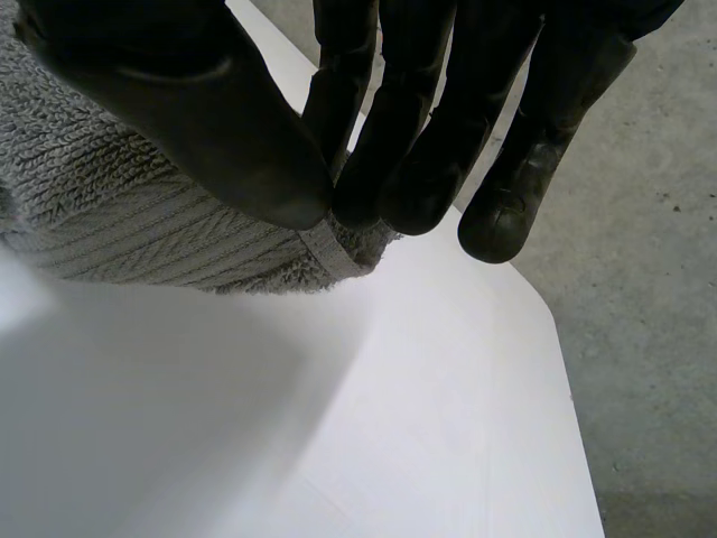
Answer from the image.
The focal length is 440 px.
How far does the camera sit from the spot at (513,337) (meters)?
About 0.474m.

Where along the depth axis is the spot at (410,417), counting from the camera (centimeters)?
That's 26.9cm.

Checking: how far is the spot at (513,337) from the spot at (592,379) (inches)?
About 12.8in.

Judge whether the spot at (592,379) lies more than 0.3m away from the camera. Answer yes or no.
Yes

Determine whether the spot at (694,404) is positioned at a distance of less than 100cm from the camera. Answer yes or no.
Yes

